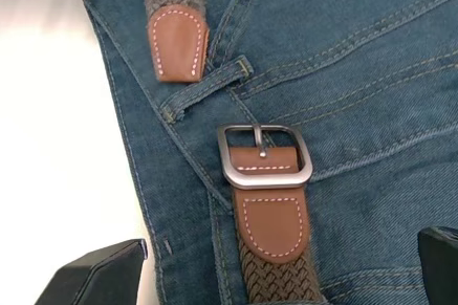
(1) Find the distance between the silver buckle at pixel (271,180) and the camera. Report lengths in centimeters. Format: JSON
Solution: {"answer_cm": 18.5}
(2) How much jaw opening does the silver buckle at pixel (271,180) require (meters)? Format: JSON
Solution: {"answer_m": 0.041}
